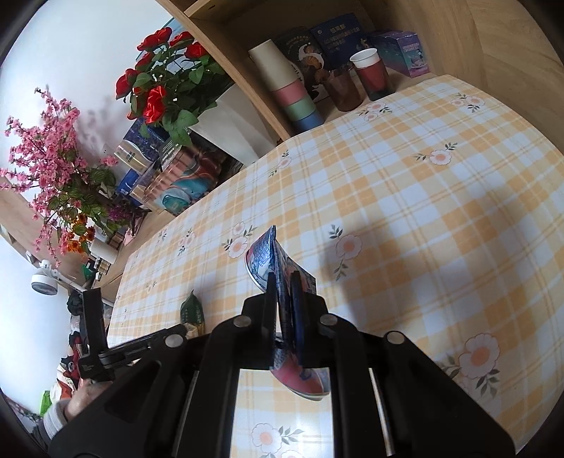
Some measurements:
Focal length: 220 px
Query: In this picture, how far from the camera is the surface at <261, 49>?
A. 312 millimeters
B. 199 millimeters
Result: A
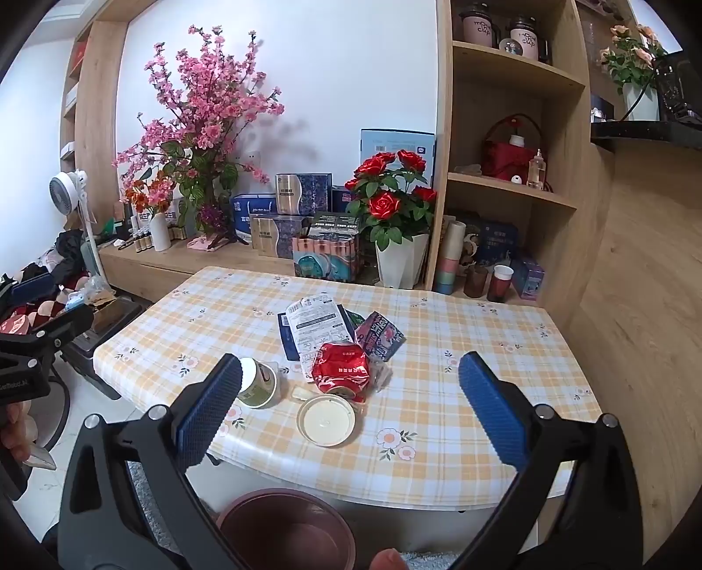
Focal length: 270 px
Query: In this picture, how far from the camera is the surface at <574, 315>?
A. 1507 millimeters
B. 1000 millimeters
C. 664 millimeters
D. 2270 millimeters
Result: C
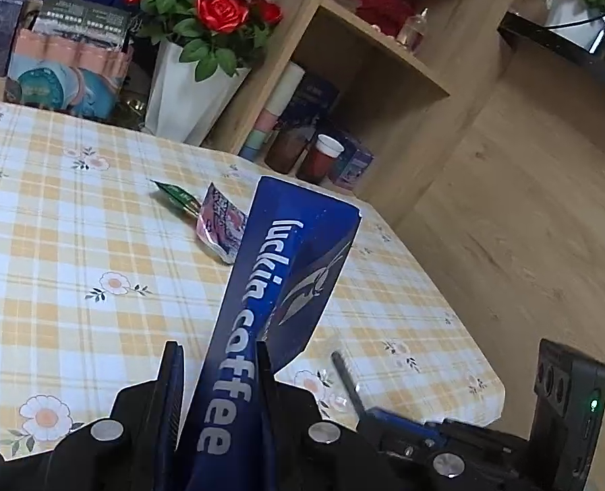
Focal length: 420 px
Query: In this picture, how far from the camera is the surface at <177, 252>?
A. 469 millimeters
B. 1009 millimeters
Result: A
